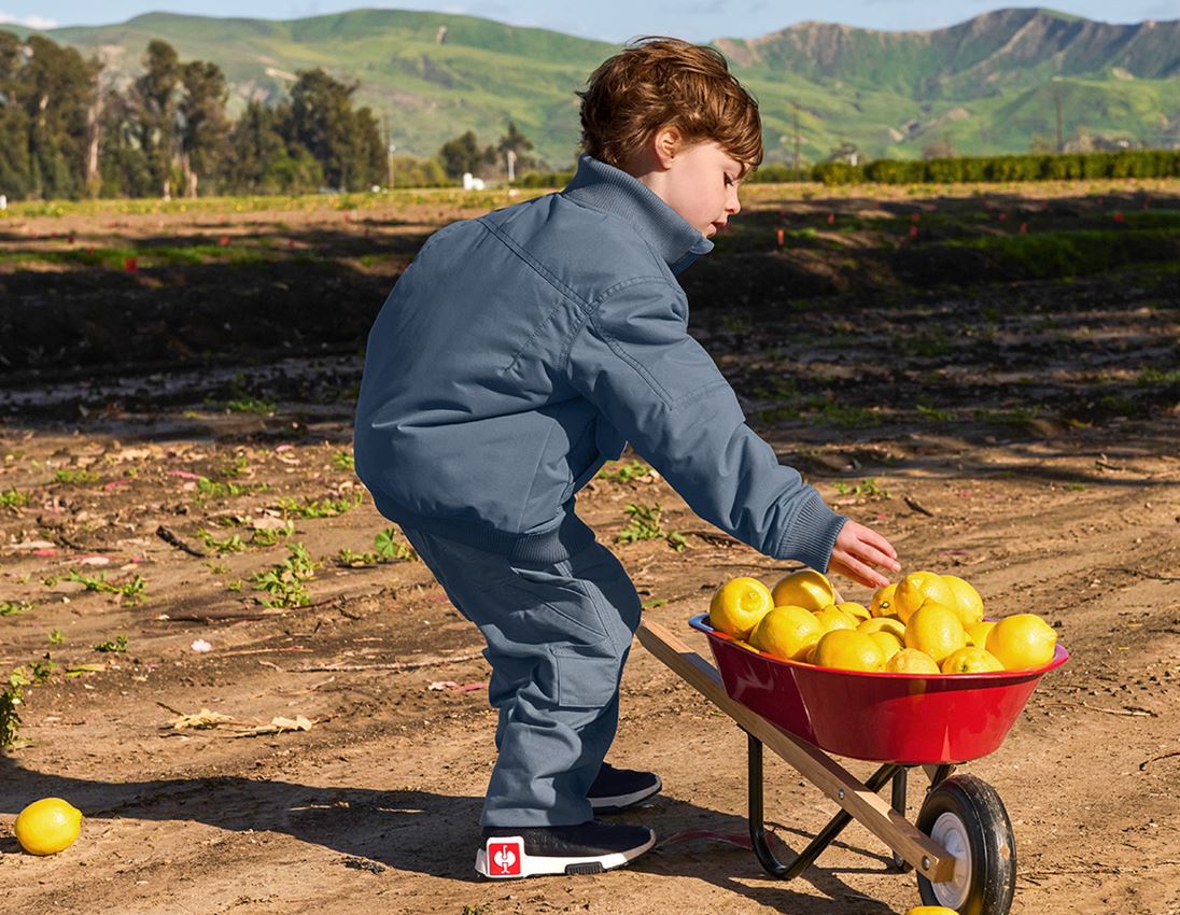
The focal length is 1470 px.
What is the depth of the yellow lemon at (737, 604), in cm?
359.6
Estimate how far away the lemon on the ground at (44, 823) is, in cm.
413.3
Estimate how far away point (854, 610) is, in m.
3.697
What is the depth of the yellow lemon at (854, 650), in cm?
326.8
